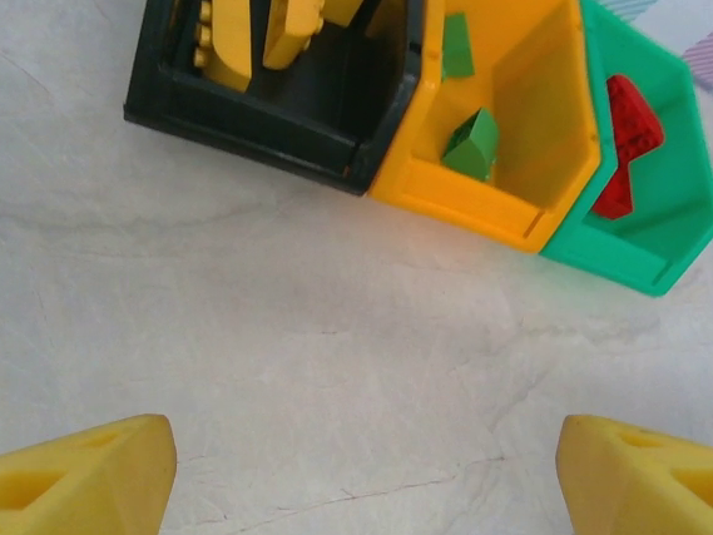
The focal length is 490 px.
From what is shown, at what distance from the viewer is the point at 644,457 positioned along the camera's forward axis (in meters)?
0.07

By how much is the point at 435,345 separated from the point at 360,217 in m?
0.09

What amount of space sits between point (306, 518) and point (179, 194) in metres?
0.17

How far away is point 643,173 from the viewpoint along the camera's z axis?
37.7 cm

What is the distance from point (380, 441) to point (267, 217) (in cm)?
13.0

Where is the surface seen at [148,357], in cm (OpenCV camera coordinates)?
(-9.1, 3.9, 21.6)

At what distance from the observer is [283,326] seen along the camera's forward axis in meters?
0.25

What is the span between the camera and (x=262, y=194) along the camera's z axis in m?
0.26

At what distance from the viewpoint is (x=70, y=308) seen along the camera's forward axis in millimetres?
208

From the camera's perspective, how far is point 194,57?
0.26m

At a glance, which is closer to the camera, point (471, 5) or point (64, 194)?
point (64, 194)

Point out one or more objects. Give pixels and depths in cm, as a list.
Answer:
- green bin [671, 243]: 34.4 cm
- orange bin [533, 105]: 32.9 cm
- black bin [257, 130]: 23.1 cm
- red brick [627, 143]: 36.8 cm

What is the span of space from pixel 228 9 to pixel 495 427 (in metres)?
0.27

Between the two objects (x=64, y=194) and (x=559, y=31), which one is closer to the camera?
(x=64, y=194)

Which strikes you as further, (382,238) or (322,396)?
(382,238)

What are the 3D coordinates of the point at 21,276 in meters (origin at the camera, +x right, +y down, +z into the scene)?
(-0.138, 0.004, 0.203)

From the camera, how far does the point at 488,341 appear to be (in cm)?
30.4

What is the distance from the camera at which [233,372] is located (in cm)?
23.1
